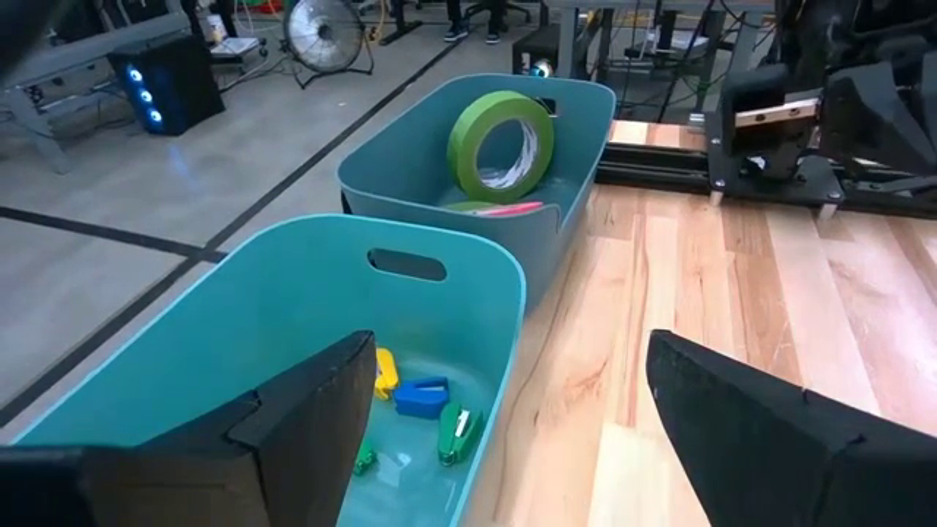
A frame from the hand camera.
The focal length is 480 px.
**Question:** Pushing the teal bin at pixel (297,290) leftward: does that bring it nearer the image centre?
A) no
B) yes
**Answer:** A

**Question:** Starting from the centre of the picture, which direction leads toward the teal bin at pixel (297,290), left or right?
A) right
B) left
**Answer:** B

